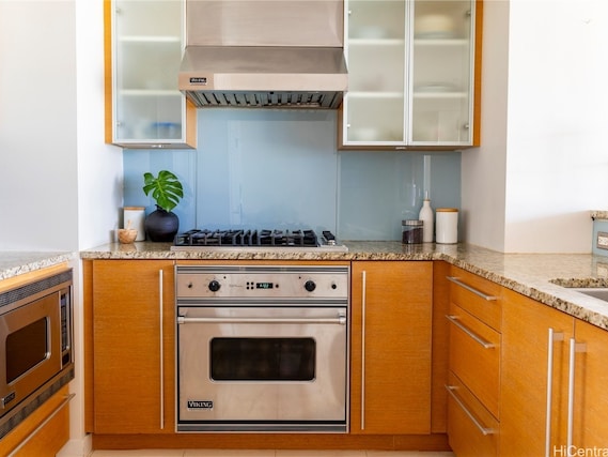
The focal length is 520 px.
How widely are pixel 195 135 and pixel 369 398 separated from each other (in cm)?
162

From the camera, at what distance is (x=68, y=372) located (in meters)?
2.17

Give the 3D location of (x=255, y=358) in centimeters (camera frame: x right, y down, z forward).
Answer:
(-21, 58, 232)

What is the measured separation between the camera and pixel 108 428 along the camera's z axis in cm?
231

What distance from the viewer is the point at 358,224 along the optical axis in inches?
116

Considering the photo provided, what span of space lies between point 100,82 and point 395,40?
147 cm

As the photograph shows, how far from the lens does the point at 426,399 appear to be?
7.67ft

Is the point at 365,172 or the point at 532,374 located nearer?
the point at 532,374

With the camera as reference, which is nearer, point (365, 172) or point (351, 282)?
point (351, 282)

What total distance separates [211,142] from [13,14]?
1091 mm

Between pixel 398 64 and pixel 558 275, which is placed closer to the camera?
pixel 558 275

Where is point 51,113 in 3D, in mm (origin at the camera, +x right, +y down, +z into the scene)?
(-1080, -490, 2219)

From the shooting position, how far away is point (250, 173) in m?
2.91

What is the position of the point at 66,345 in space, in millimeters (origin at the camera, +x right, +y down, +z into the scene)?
(-981, 481, 2141)

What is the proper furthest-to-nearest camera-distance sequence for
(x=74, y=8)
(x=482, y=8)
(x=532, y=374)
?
(x=482, y=8)
(x=74, y=8)
(x=532, y=374)

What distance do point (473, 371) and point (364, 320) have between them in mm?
514

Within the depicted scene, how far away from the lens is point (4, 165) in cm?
223

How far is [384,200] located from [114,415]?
68.8 inches

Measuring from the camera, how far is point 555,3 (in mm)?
2288

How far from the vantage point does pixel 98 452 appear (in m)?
2.36

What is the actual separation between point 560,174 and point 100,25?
2.27 meters

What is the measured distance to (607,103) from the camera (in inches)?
90.0

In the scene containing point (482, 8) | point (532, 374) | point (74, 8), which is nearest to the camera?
point (532, 374)
